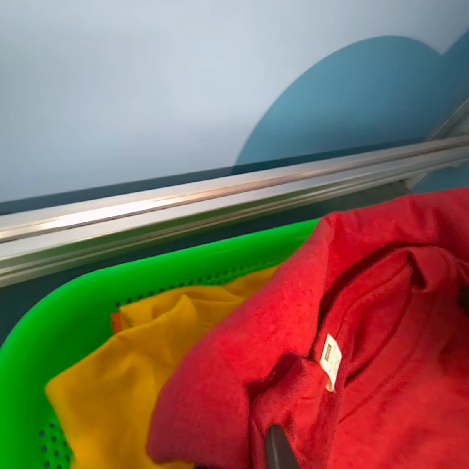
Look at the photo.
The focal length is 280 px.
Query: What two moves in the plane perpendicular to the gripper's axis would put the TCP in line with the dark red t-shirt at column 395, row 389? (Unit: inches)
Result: 3.8 inches right; 2.7 inches down.
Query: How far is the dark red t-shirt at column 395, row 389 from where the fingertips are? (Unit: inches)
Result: 5.3 inches.
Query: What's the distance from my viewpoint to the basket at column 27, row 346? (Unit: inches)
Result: 5.7 inches.
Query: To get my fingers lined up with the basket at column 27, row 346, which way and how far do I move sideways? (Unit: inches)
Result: 4.6 inches left.
